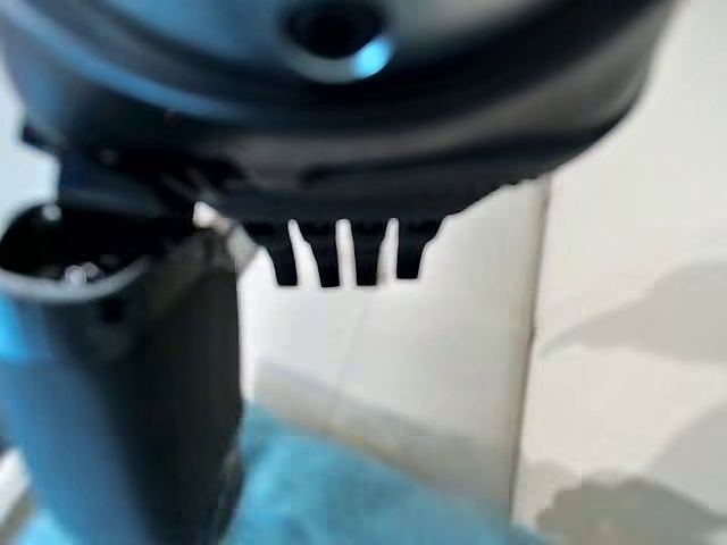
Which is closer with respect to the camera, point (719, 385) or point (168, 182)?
point (168, 182)

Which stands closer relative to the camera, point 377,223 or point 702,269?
point 377,223

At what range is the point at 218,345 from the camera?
0.307ft

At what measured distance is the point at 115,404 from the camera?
2.72 inches

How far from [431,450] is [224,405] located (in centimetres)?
25.1

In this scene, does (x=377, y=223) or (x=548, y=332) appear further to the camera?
(x=548, y=332)

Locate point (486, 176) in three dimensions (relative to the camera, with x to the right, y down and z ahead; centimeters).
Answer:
(2.3, -2.0, 6.3)

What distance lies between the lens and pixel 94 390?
6.6 centimetres

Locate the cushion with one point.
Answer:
(340,487)

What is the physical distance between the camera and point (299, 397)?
33.9 cm

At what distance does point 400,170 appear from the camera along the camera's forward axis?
61 millimetres

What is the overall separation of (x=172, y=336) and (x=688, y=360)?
0.28 metres

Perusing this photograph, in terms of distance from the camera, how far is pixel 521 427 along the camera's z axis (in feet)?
1.00

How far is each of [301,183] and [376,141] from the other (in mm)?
18

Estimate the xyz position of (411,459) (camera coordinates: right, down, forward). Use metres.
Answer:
(0.044, 0.153, 0.300)

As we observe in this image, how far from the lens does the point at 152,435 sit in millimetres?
77

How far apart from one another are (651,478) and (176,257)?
273mm

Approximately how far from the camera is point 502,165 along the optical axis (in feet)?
0.20
